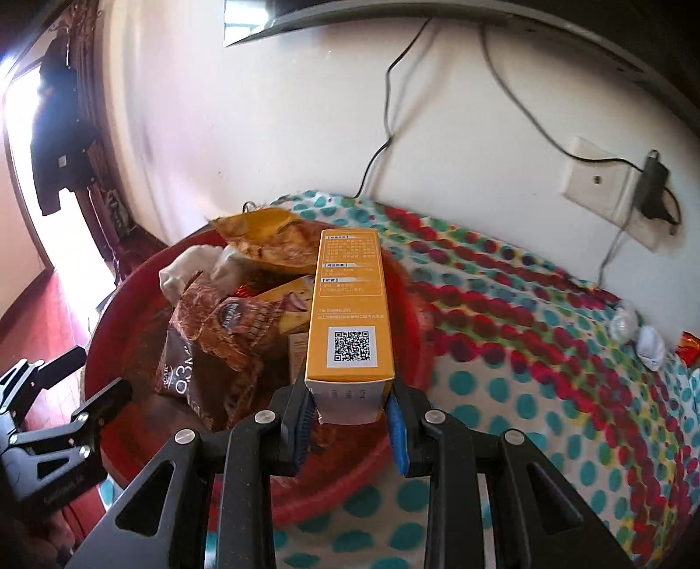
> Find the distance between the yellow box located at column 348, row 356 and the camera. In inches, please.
Around 3.5 inches.
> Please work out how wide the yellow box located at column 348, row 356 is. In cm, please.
Around 2.9 centimetres.
